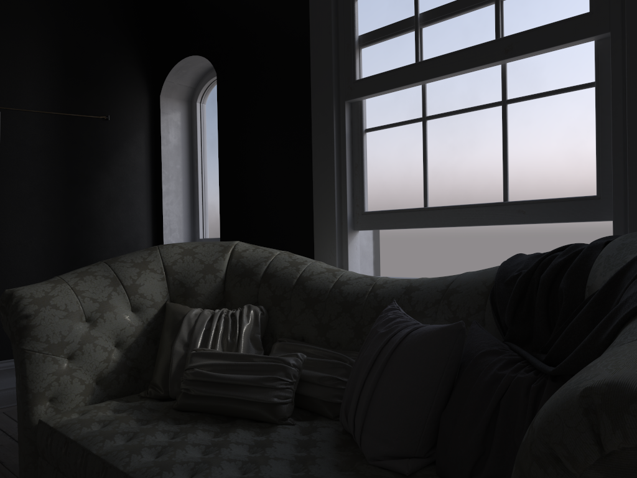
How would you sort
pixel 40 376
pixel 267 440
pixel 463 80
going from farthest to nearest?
1. pixel 463 80
2. pixel 40 376
3. pixel 267 440

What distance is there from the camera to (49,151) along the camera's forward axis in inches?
163

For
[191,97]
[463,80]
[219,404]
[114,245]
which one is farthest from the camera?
[191,97]

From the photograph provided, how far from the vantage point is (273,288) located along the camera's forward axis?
263 cm

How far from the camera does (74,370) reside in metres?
2.40

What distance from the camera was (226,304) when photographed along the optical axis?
9.12ft

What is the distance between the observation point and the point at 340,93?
10.1 feet

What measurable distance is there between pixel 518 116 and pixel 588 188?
452 mm

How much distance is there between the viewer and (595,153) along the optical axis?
2.23m

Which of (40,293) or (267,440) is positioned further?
(40,293)

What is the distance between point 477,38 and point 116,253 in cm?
325

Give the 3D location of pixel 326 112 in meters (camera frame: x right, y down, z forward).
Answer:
(0.05, -0.78, 3.13)

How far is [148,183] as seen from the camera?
4.71m

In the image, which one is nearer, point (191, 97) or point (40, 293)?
point (40, 293)

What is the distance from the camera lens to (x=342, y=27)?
307 cm

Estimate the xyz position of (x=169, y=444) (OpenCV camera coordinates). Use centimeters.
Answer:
(-50, 65, 185)

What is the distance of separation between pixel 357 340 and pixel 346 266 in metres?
0.89

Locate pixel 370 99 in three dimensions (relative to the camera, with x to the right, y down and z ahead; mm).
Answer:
(287, -831, 3043)

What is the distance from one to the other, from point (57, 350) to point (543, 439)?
7.07 ft

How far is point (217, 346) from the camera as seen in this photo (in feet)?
7.95

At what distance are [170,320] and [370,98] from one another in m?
1.59

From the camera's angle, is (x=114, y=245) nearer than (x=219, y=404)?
No

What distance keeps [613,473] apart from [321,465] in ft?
3.57
